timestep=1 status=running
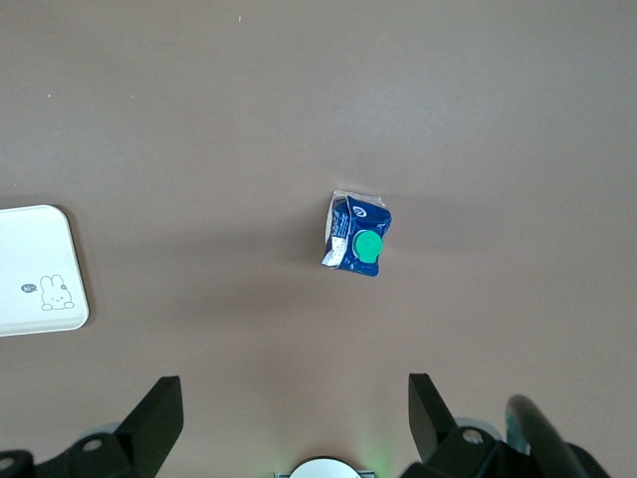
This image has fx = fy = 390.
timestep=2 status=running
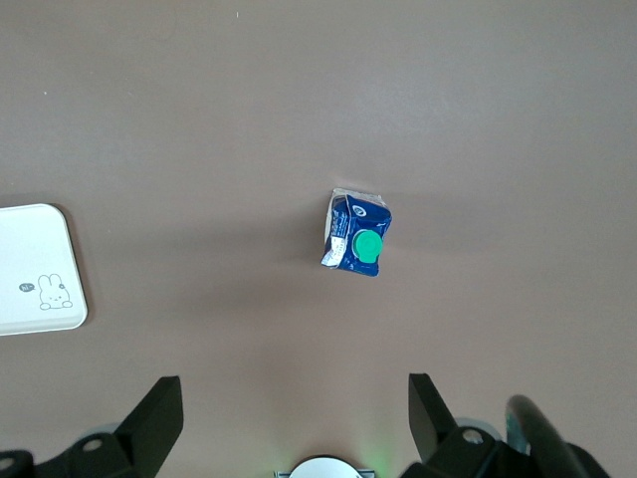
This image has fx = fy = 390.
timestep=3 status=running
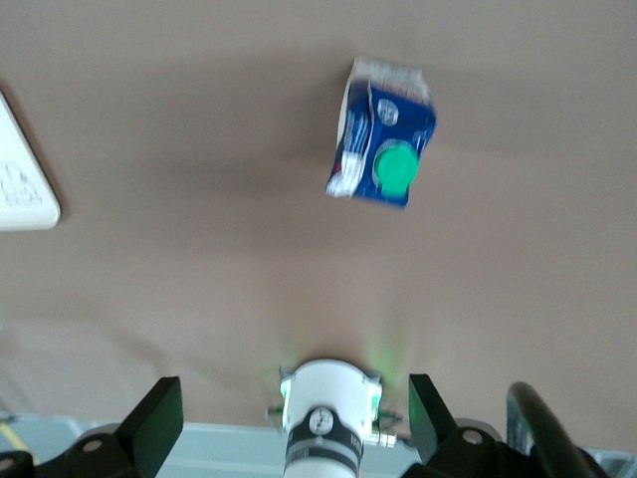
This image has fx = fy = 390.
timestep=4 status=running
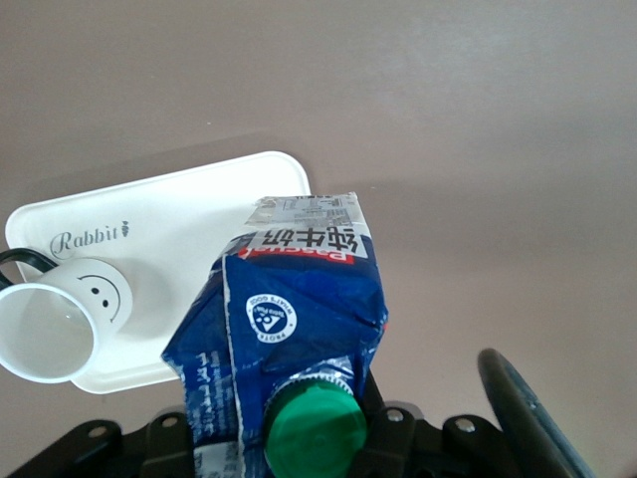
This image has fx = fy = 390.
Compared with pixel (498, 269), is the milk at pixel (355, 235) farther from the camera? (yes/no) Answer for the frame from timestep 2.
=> no
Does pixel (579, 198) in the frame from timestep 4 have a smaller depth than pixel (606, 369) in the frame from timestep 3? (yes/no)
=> yes
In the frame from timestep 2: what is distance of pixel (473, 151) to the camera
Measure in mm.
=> 586 mm
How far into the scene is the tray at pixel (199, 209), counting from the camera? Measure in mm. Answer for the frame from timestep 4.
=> 389 mm
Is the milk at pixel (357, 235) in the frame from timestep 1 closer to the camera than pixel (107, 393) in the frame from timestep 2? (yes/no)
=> yes
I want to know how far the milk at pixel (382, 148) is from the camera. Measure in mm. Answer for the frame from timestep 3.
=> 274 mm
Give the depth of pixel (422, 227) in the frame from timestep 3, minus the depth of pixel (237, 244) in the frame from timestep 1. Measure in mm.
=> -109 mm
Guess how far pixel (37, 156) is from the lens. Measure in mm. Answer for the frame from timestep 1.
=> 626 mm
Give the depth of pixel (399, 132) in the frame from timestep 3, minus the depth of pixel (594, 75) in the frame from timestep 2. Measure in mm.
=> -282 mm
